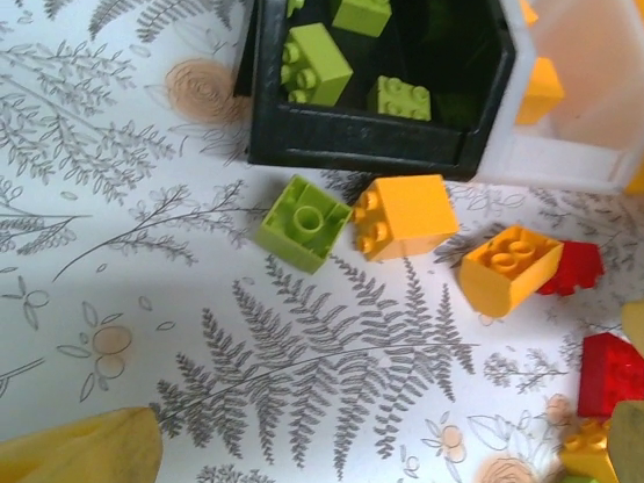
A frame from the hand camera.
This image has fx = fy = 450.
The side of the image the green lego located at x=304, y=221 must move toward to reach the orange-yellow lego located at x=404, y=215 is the right.
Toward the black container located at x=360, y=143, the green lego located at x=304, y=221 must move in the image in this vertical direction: up.
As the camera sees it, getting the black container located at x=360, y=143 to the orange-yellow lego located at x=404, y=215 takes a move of 0.8 in to the right, 1.3 in down and 0.1 in forward.
